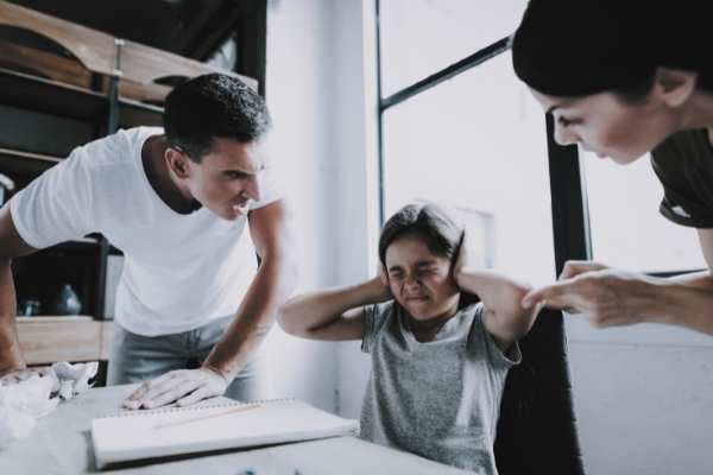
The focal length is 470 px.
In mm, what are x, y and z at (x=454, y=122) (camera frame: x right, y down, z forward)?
(518, -606, 2506)

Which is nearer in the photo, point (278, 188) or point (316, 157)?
point (278, 188)

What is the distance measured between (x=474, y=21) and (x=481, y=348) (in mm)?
1840

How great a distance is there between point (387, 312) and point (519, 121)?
1.23 meters

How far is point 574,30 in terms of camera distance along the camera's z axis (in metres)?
0.53

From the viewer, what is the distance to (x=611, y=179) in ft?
5.48

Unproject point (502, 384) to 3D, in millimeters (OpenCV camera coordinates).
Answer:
(288, 291, 939)

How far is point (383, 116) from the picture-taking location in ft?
9.16

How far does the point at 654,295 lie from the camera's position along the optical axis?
708mm

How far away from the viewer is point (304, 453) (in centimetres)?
63

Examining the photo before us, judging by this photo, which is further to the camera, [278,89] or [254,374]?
[278,89]

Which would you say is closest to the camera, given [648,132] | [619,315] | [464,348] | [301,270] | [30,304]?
[648,132]

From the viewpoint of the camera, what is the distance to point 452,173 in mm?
2604

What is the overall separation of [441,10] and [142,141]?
1894 millimetres

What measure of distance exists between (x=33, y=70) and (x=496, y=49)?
6.74ft

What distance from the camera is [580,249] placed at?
66.4 inches

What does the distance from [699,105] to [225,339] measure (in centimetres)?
100

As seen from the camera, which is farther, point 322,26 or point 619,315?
point 322,26

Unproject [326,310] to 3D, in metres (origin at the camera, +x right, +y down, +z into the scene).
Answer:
(-0.08, 0.19, 1.23)

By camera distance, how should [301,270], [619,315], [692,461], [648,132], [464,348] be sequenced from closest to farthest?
[648,132] < [619,315] < [464,348] < [692,461] < [301,270]

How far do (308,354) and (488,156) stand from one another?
145 centimetres

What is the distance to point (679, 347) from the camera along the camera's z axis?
1382 mm

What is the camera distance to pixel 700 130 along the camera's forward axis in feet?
2.21
